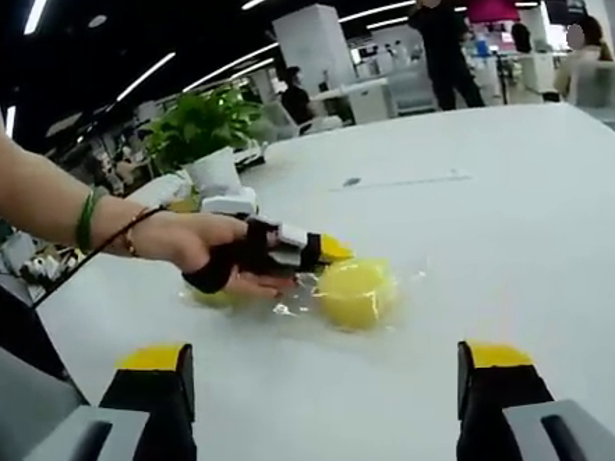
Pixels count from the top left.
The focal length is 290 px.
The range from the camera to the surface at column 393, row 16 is 4.64 metres.
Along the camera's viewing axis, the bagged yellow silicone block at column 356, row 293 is 0.27 metres out.
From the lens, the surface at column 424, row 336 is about 0.24 metres away.
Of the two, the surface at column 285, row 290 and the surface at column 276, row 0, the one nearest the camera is the surface at column 285, row 290.
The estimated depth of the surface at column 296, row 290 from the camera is 0.36 metres.
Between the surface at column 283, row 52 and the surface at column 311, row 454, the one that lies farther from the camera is the surface at column 283, row 52.
